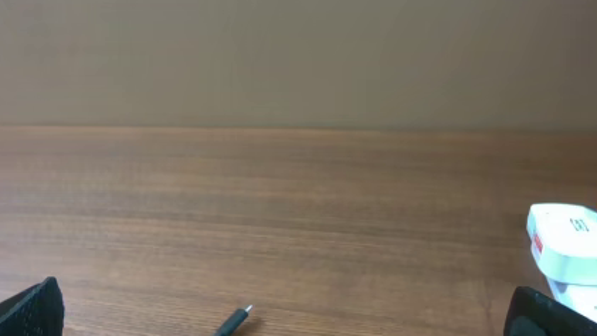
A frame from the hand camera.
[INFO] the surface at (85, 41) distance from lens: 25 inches
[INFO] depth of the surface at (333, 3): 22 inches
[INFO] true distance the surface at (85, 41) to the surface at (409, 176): 19 inches
